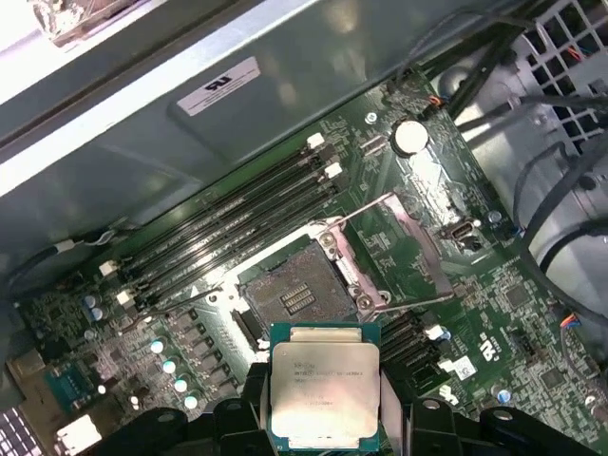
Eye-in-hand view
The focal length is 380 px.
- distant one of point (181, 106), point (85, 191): point (85, 191)
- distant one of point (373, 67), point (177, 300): point (177, 300)
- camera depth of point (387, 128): 0.241 metres
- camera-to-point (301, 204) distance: 0.240 metres
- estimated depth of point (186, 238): 0.241 metres
